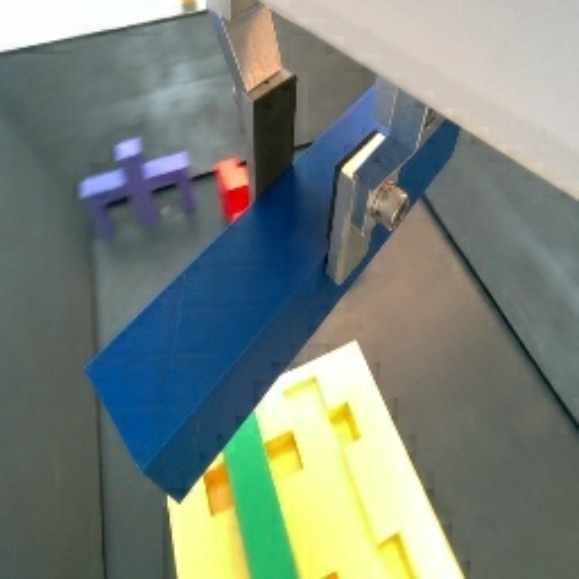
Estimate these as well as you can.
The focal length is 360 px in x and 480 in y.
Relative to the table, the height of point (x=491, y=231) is 2.8 centimeters.
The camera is 40.7 centimeters above the table.
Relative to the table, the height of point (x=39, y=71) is 14.3 centimeters.
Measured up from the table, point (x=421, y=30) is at 38.0 centimeters.
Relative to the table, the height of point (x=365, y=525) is 4.8 centimeters.
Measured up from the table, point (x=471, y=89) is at 37.6 centimeters.
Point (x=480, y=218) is 2.3 centimeters above the table.
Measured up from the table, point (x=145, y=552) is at 0.0 centimeters.
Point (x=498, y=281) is 1.6 centimeters above the table.
